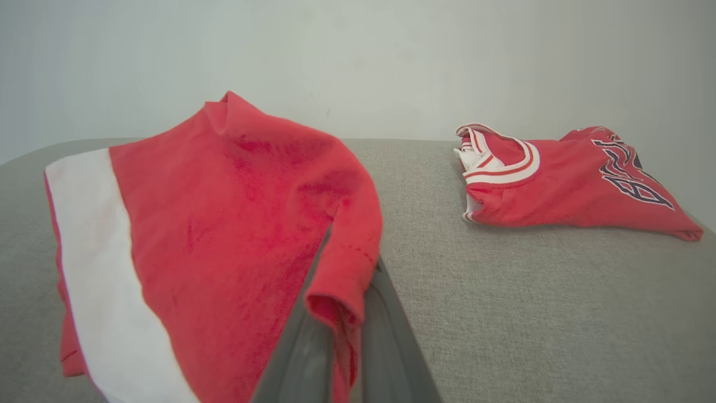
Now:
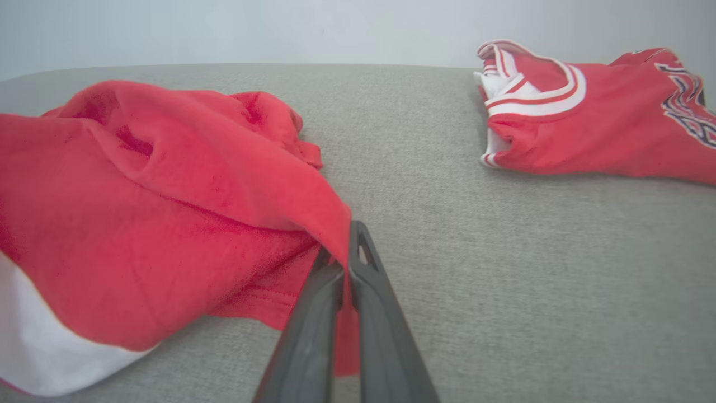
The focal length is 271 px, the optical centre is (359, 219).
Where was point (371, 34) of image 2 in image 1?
[369, 113]
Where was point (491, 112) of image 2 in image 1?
[467, 181]
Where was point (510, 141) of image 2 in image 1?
[482, 203]
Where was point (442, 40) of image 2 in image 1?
[428, 116]
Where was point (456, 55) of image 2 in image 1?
[440, 128]
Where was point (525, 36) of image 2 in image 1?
[496, 112]
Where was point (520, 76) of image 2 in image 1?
[488, 153]
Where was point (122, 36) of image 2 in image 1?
[154, 111]
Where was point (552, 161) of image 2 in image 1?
[515, 217]
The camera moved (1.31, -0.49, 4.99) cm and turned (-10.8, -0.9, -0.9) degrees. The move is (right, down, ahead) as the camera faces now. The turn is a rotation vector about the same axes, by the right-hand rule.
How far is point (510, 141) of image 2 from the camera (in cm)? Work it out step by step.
Match in image 1: (482, 203)
Lens distortion: small
Without the rotation = (482, 203) rotated by (10.8, 0.9, 0.9) degrees = (492, 152)
Shift in x = 492 - 510 = -18 px
Pixels from centre = 492 - 359 = 133 px
Depth = (focal length × move right - pixels from centre × move ahead) / shift = (271 × 1.31 - 133 × 4.99) / (-18) = (355.01 - 663.67) / (-18) = -308.66 / (-18) = 17.1 cm
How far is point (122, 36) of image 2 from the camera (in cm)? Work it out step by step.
Match in image 1: (154, 111)
Lens distortion: too large to triangulate
Depth by eye ≈ 51.5 cm
